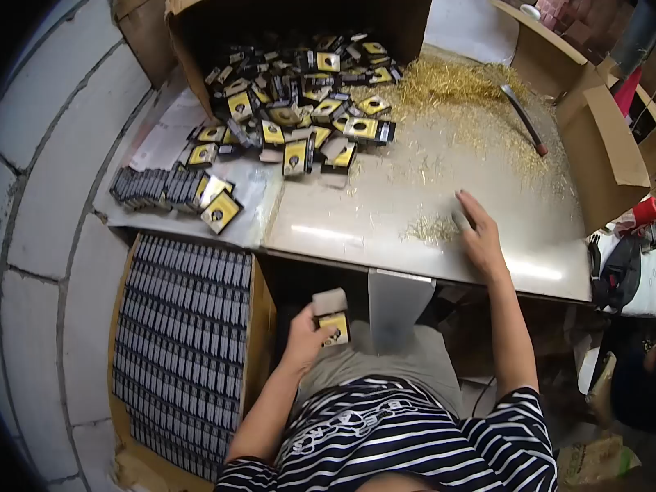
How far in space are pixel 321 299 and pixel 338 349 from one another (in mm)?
202

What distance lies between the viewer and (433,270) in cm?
39.7

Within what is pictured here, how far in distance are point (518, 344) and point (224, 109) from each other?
76.7 cm

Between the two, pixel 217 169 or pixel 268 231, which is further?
pixel 217 169

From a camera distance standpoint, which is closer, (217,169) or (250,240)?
(250,240)

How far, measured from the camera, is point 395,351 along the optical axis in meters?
0.525

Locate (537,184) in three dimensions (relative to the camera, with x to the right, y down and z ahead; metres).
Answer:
(0.483, -0.151, 0.423)

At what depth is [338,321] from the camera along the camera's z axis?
417 millimetres

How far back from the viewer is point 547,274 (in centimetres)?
36.5

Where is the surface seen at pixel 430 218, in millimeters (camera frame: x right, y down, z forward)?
(183, -50, 427)

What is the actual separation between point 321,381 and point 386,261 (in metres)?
0.293

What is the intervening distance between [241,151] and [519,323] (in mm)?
618

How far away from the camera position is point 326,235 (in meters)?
0.438

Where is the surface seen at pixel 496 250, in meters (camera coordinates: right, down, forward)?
(0.262, 0.006, 0.331)

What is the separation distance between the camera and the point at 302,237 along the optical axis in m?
0.441

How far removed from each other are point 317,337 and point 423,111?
0.542 metres

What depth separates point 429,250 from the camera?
409mm

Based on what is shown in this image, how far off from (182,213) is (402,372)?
581 mm

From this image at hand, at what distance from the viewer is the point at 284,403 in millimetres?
347

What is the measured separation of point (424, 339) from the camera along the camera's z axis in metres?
0.521

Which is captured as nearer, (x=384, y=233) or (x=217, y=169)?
(x=384, y=233)
